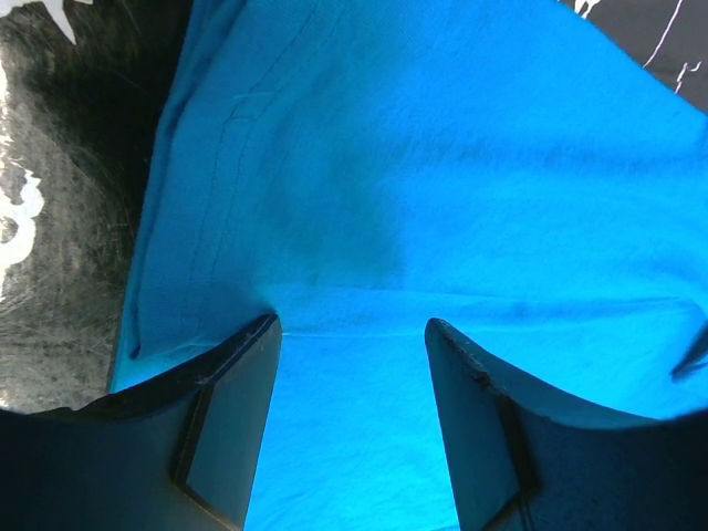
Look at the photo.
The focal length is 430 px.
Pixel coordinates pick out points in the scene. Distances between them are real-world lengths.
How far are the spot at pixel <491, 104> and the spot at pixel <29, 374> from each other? 0.164 metres
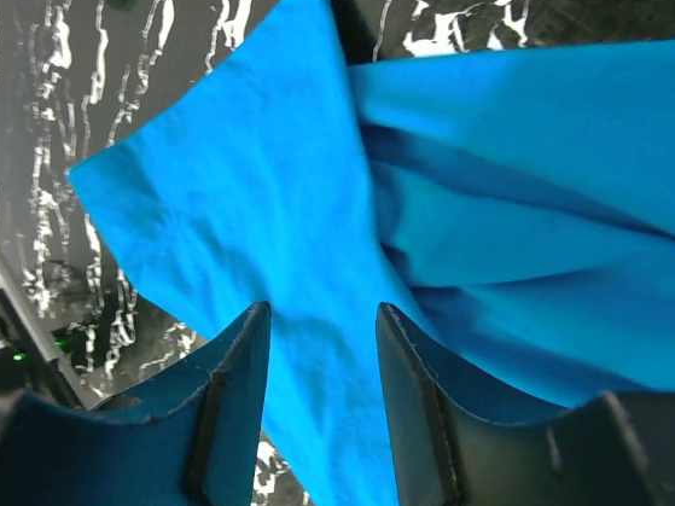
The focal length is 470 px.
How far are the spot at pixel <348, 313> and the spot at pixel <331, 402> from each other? 0.048 metres
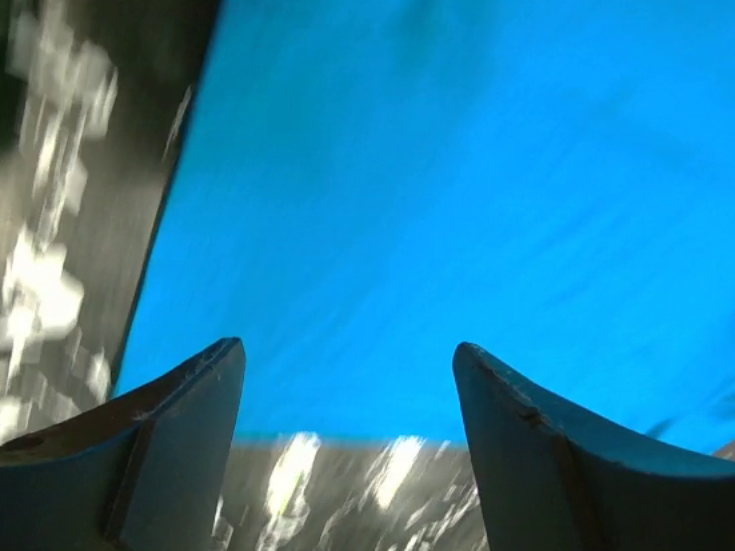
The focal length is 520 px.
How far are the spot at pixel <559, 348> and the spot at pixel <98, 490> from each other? 0.311 metres
